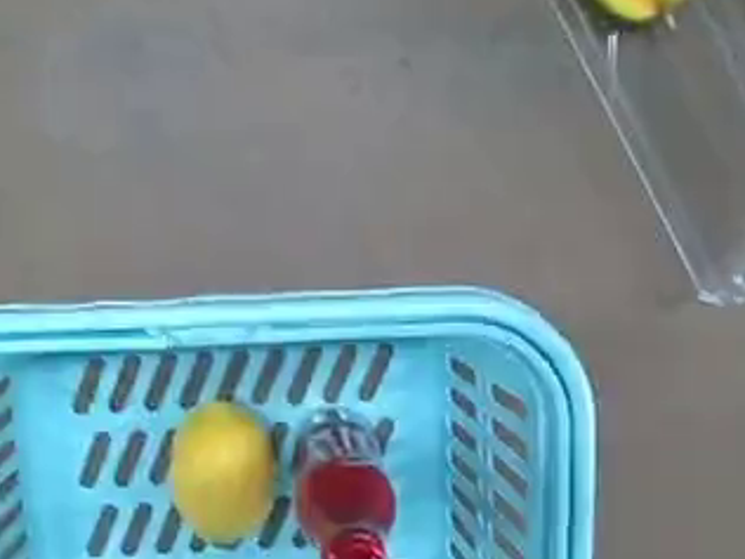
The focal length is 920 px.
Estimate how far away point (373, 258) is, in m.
0.55
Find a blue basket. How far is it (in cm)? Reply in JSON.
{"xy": [3, 435], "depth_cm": 52.5}
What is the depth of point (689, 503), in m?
0.58
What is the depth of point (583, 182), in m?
0.54
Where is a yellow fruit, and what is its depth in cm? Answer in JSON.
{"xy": [222, 446], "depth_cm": 51.2}
